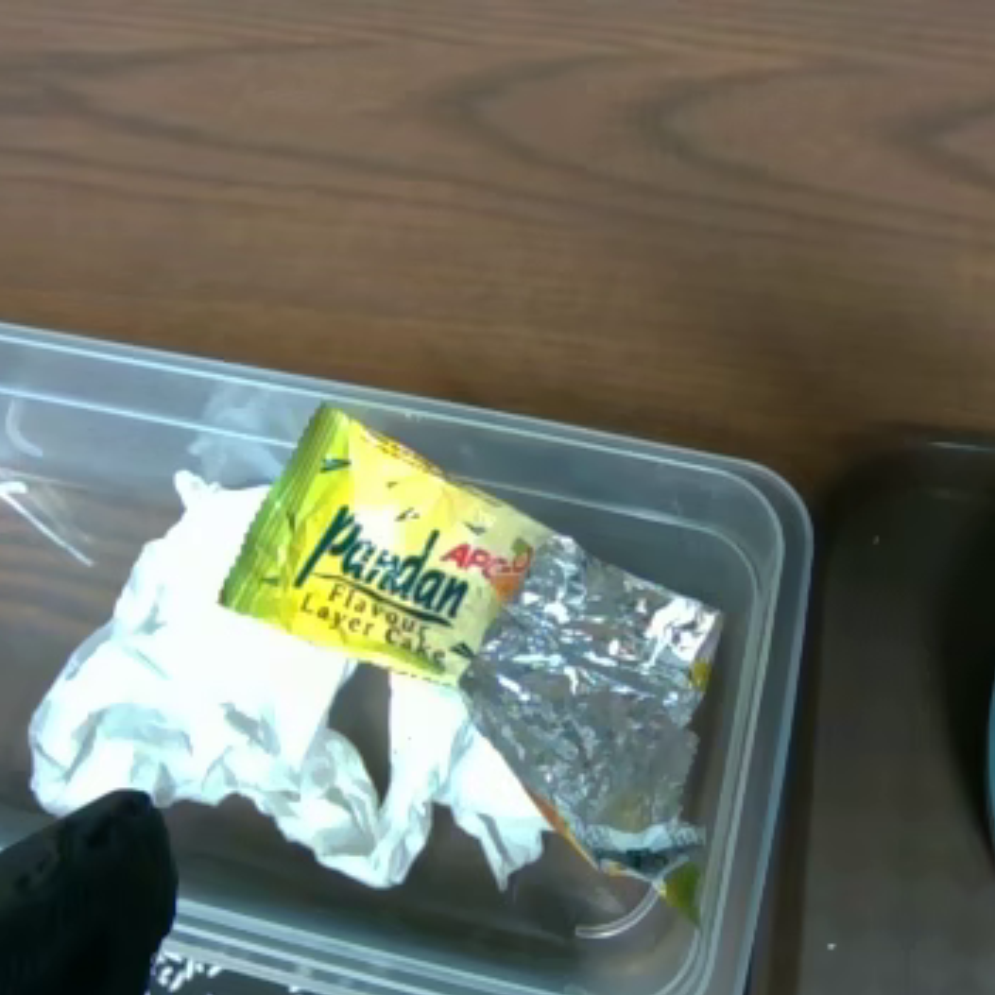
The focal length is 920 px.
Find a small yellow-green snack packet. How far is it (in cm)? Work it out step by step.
Pixel: (381, 565)
Edge pixels: (268, 499), (488, 623)
Size in the image = sqrt((488 - 268)^2 + (623 - 499)^2) = 253 px
Real size ≈ 6.4 cm
Depth = focal length * real size / size in the image = 920 * 6.4 / 253 = 23.3 cm
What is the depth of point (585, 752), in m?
0.227
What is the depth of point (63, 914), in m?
0.077
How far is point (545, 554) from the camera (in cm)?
24.2
